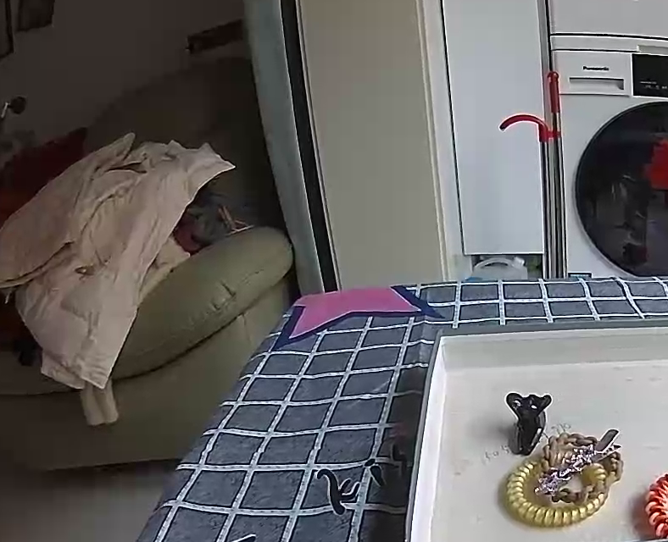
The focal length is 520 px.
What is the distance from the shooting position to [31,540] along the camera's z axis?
1106mm

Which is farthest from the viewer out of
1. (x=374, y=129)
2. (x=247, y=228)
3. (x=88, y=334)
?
(x=247, y=228)

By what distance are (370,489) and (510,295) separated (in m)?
0.283

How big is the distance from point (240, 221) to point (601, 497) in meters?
1.156

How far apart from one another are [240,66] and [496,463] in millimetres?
1528

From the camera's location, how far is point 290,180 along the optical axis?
120.9 cm

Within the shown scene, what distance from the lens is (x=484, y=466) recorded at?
0.275 m

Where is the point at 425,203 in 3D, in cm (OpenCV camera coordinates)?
(19.0, -14.6, 110.7)

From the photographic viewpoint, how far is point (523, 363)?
36.6 centimetres

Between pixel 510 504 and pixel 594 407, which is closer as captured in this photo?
pixel 510 504

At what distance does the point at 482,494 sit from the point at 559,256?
3.740 feet

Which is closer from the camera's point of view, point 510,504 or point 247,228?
point 510,504

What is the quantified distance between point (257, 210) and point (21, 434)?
0.839 meters

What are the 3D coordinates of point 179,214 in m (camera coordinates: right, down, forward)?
(-0.352, -0.139, 1.152)

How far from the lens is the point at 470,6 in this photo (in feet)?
3.944

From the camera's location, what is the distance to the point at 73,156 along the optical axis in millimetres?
1722

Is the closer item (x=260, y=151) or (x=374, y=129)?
(x=374, y=129)

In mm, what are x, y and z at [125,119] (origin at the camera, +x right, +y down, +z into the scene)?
(-710, -532, 1618)

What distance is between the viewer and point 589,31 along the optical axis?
1.089 meters

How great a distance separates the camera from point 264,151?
4.371 feet

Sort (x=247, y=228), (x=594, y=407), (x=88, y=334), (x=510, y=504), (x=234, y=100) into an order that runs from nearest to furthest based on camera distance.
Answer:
(x=510, y=504)
(x=594, y=407)
(x=88, y=334)
(x=247, y=228)
(x=234, y=100)

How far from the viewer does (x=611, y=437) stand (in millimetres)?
245

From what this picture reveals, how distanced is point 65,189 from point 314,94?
592mm
